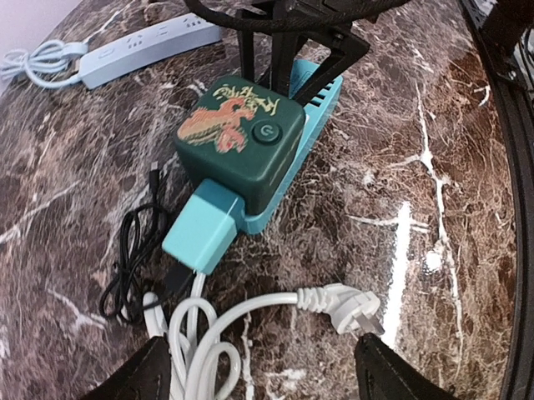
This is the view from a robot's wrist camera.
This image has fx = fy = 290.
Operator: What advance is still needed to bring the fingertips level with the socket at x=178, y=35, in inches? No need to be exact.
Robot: about 10 inches
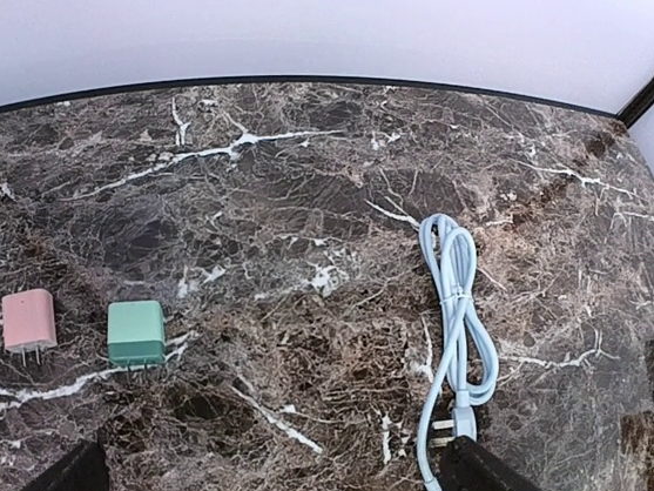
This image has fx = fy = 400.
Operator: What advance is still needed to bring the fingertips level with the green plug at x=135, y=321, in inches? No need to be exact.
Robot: about 7 inches
